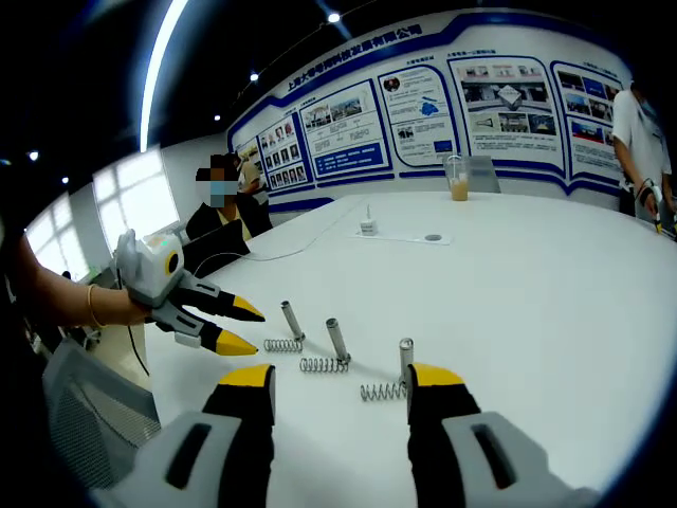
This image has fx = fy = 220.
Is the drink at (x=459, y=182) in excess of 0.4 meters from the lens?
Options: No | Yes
Yes
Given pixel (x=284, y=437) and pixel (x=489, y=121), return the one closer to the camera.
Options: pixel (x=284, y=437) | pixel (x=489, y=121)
pixel (x=284, y=437)
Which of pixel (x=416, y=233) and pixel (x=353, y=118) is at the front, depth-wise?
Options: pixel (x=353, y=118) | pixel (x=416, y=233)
pixel (x=416, y=233)
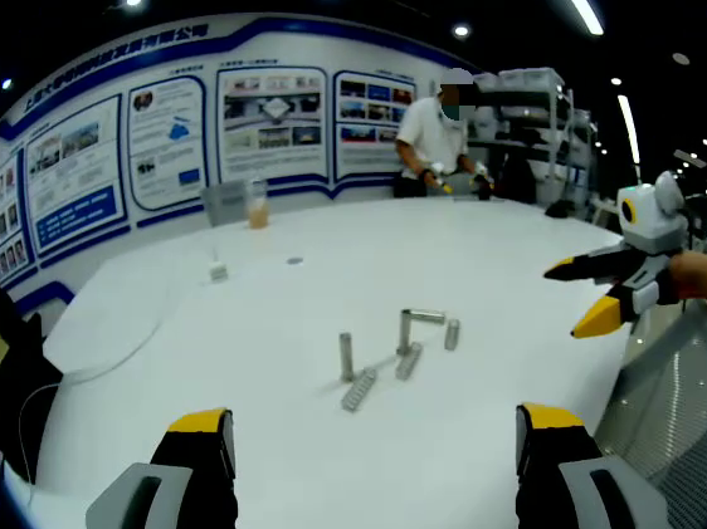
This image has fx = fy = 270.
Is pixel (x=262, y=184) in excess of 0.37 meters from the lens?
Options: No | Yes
Yes
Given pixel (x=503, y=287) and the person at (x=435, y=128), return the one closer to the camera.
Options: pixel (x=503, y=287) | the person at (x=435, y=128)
pixel (x=503, y=287)
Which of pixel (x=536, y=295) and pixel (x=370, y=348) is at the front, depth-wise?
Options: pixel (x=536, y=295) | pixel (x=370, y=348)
pixel (x=370, y=348)
